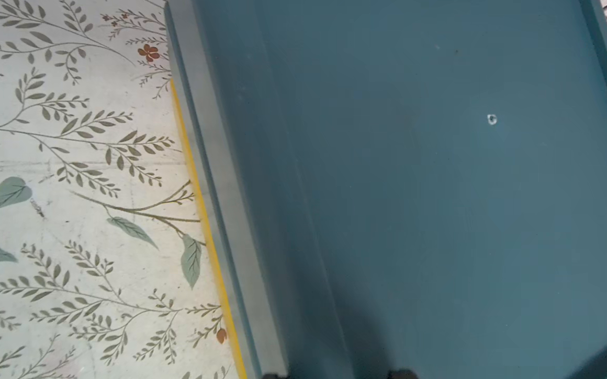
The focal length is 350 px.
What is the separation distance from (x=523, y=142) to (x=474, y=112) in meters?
0.02

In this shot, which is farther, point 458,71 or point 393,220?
point 458,71

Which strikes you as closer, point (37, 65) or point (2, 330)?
point (2, 330)

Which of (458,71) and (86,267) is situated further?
(86,267)

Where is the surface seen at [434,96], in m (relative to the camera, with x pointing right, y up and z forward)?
(0.045, 0.030, 0.115)

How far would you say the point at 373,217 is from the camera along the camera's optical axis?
9.8 cm

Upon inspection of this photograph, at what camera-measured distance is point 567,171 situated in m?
0.13

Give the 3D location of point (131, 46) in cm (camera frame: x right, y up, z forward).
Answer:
(-13.9, 11.0, 31.1)

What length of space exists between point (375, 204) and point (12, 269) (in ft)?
0.90

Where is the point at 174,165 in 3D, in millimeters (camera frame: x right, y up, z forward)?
(-103, 18, 304)

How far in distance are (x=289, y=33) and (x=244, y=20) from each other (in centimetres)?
1.3

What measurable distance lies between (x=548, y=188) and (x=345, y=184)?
0.09 meters

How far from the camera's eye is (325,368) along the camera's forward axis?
0.260 feet

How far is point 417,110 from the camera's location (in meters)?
0.11

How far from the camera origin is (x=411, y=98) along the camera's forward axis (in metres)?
0.11

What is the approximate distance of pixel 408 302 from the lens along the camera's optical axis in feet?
0.31

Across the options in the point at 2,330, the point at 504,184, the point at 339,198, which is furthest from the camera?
the point at 2,330

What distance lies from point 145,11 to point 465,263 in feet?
1.07

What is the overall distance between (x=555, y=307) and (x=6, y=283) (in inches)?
12.60

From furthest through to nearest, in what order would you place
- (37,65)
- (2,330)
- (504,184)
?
1. (37,65)
2. (2,330)
3. (504,184)

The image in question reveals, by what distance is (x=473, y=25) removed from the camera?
0.13 meters

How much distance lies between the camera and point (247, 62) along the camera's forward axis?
9.4cm

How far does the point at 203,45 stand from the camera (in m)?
0.09
